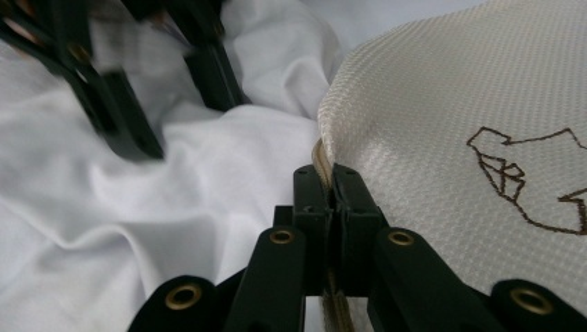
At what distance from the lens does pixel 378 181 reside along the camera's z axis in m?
0.165

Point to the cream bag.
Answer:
[470, 125]

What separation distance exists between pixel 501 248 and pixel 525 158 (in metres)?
0.065

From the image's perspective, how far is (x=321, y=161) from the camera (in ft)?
0.398

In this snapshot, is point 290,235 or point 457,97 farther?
point 457,97

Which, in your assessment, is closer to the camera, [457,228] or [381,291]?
[381,291]

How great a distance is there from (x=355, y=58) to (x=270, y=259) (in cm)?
14.5

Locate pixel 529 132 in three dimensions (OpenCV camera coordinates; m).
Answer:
(0.148, -0.021, 0.187)

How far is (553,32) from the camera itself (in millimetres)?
220

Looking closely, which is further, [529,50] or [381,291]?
[529,50]

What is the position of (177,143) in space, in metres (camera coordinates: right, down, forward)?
(-0.073, -0.014, 0.192)

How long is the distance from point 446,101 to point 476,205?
71mm

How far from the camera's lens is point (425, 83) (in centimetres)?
19.6

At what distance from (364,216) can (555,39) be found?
0.249 meters

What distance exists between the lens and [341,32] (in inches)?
10.42

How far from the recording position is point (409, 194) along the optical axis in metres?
0.164

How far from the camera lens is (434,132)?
0.605 feet

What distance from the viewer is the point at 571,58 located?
0.687 feet
